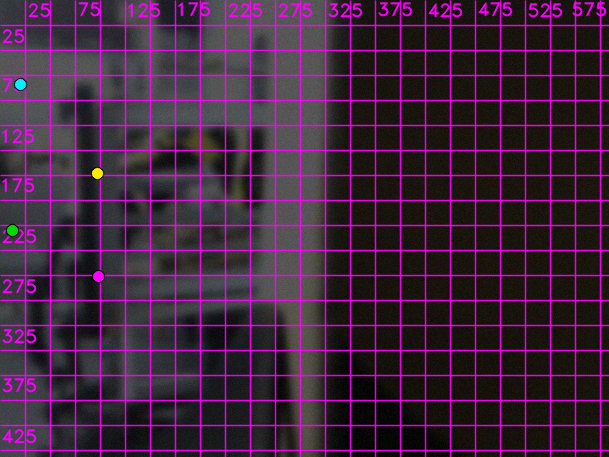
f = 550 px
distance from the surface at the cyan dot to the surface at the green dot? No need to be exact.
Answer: 1.4 m
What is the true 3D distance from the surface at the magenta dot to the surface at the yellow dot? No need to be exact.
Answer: 0.5 m
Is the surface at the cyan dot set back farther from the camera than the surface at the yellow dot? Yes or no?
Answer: yes
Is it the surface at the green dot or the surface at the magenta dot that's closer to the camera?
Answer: the surface at the magenta dot
